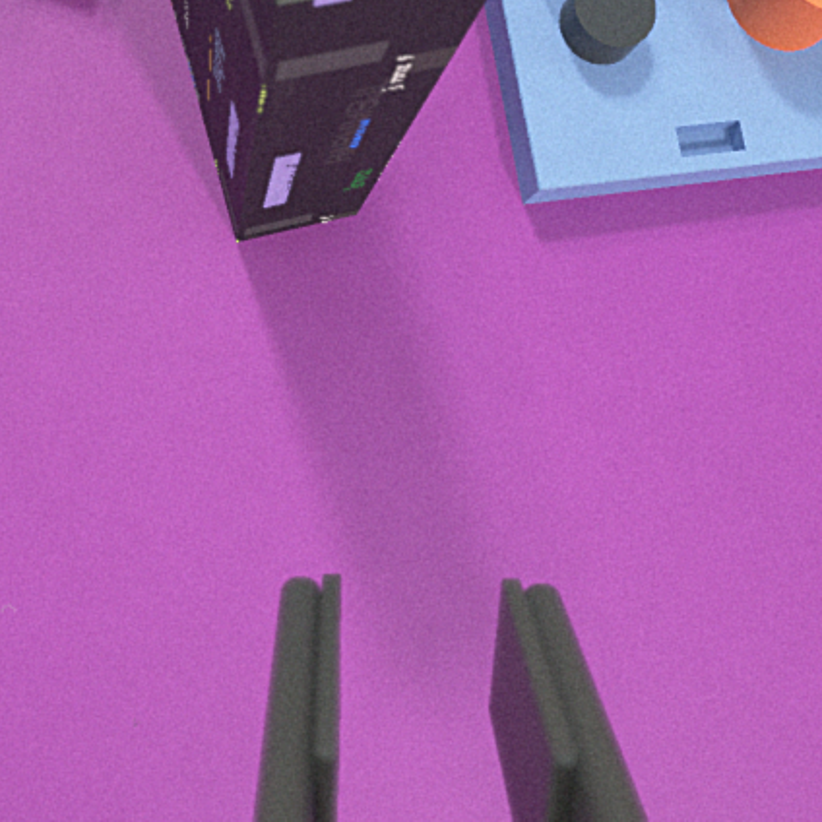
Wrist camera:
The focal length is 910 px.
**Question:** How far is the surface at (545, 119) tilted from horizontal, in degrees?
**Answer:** 0

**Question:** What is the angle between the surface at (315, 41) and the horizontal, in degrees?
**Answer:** 90

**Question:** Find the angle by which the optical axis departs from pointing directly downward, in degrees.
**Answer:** 14

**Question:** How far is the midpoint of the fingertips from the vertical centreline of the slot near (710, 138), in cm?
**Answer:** 18.8

